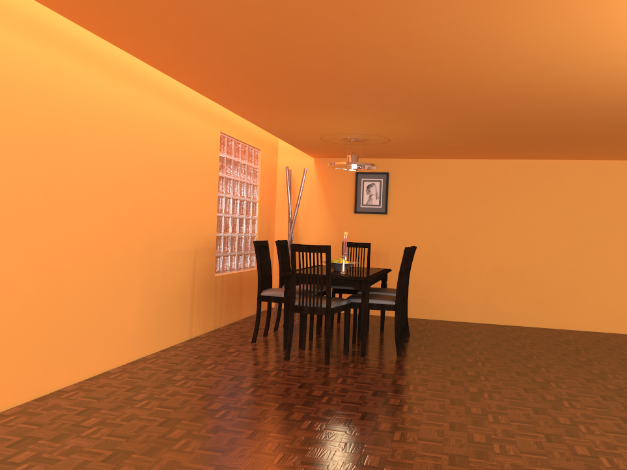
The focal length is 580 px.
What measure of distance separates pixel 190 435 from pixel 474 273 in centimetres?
428

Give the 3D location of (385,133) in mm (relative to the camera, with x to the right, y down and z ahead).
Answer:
(583, -830, 4720)

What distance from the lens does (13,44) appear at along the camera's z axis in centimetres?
263

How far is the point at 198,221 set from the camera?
460 cm

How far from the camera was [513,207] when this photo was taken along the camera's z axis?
19.6 ft

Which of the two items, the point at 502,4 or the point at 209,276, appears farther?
the point at 209,276

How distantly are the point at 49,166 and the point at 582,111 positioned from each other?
316 centimetres

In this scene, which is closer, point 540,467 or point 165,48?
point 540,467

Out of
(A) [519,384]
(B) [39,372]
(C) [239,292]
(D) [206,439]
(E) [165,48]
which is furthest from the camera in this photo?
(C) [239,292]

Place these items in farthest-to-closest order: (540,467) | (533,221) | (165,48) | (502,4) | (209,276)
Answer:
(533,221)
(209,276)
(165,48)
(540,467)
(502,4)

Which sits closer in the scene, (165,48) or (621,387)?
(165,48)

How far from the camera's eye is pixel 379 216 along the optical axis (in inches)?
248

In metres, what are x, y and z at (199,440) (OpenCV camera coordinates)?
(-0.47, 0.86, 2.39)

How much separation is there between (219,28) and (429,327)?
3969 mm

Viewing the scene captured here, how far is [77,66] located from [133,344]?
68.4 inches

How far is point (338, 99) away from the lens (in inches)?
142

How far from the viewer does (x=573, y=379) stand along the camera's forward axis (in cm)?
374

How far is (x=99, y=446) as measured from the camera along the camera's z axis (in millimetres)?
2273

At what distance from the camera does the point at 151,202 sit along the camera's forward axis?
388 cm

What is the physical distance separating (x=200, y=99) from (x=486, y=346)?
3.05 metres

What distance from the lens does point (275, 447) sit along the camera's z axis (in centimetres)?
235

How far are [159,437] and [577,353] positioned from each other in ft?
11.6

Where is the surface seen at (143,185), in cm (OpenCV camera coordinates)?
(-111, -32, 377)
